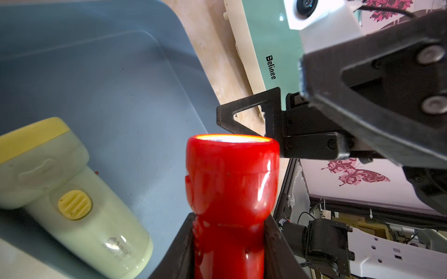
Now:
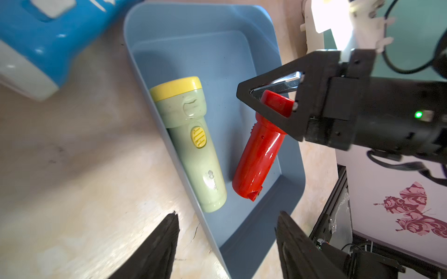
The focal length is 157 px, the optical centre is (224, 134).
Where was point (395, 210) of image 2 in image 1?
[337, 170]
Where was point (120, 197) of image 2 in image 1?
out of view
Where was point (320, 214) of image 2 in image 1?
[278, 195]
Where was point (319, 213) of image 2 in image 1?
[278, 195]
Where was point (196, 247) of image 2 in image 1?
out of view
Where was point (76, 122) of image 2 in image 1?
out of view
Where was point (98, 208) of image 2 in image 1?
out of view
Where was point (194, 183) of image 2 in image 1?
[86, 266]
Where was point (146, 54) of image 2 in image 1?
out of view
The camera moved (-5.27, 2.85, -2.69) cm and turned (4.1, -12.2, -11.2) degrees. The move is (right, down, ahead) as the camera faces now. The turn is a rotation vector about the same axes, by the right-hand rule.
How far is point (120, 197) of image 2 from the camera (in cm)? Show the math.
In image 1: out of view, so can't triangulate
Estimated depth ≈ 13.2 cm
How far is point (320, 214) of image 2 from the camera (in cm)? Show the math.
In image 1: (278, 195)
Lens distortion: small, but non-square pixels can throw off triangulation
Estimated depth ≈ 43.0 cm
